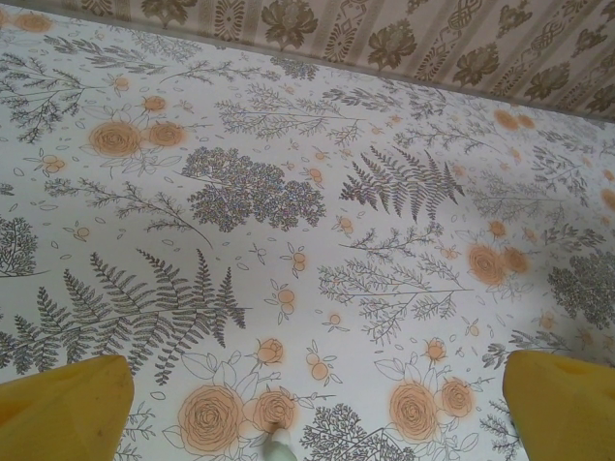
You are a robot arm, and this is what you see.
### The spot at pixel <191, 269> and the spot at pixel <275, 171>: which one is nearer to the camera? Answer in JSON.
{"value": "spot at pixel <191, 269>"}

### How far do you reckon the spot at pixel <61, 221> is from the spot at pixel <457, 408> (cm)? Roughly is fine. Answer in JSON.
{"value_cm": 33}

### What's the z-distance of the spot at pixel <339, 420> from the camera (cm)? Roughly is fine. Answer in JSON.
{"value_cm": 26}

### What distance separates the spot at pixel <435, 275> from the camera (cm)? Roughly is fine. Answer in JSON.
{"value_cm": 35}

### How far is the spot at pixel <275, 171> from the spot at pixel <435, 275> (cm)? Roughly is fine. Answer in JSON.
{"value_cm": 18}

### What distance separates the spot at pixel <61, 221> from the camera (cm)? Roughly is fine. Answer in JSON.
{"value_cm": 27}

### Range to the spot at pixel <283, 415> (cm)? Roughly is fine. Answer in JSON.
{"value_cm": 25}

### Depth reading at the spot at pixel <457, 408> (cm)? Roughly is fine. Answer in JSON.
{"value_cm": 29}

